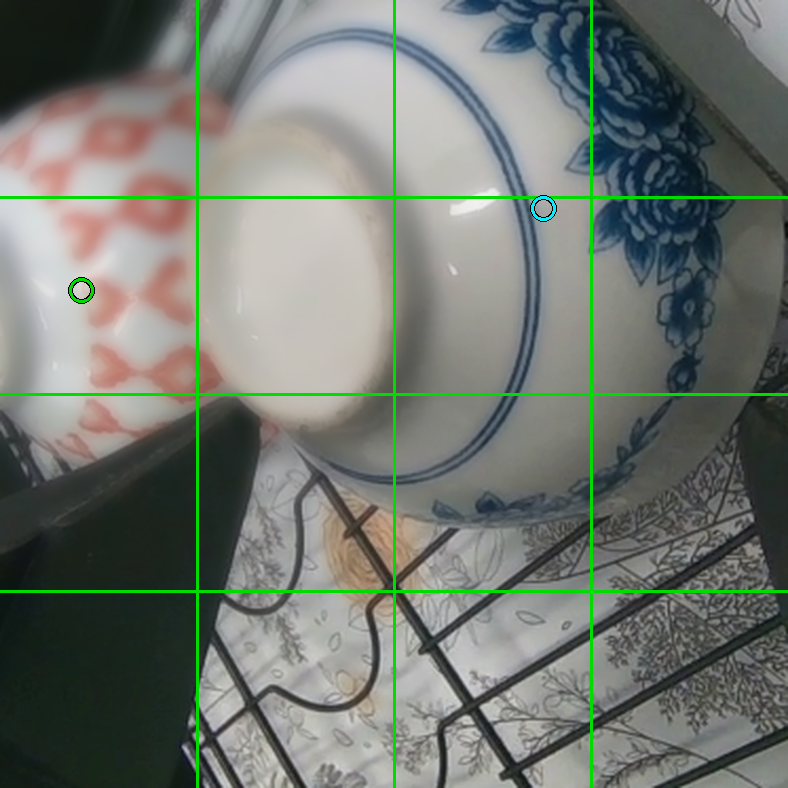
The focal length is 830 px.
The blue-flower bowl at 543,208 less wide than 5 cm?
No
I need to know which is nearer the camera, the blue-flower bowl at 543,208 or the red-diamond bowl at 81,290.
The blue-flower bowl
